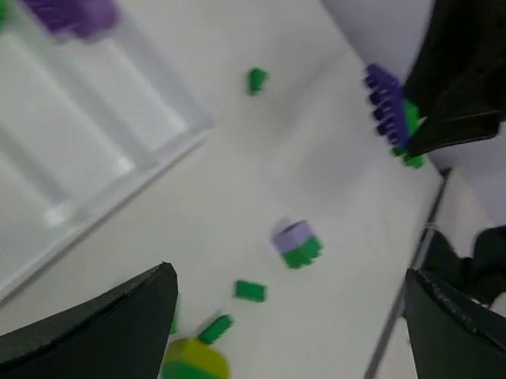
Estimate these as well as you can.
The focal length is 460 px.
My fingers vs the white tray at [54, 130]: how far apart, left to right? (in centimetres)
20.2 cm left.

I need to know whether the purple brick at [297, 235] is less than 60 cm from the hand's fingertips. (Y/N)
Y.

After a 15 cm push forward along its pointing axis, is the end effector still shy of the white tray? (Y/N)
Y.

